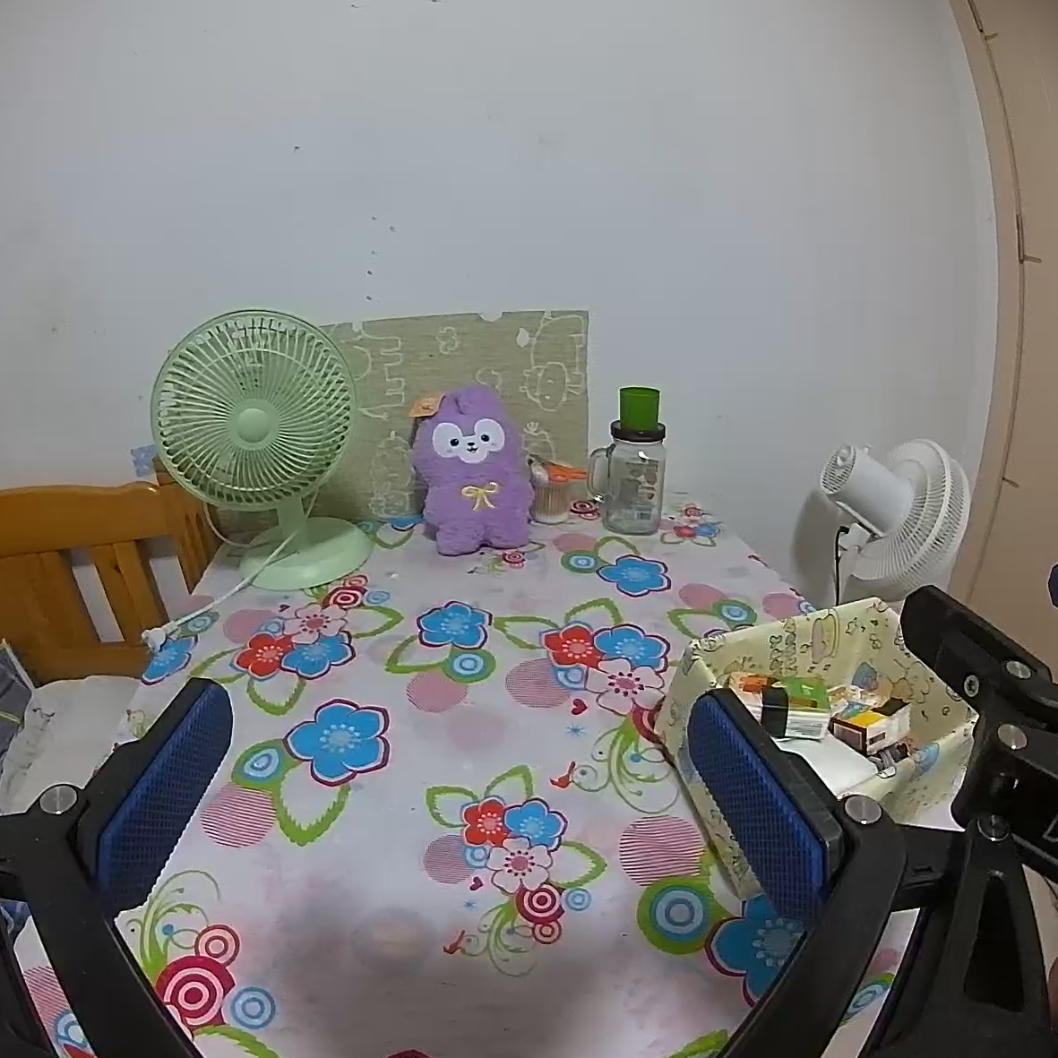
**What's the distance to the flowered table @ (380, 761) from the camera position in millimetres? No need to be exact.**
I'd say 388mm.

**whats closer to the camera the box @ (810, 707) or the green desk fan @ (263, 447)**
The box is nearer.

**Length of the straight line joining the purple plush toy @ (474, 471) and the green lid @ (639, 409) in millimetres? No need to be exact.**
Around 220mm, point to point.

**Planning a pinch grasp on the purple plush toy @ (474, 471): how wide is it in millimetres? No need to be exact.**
Just about 139mm.

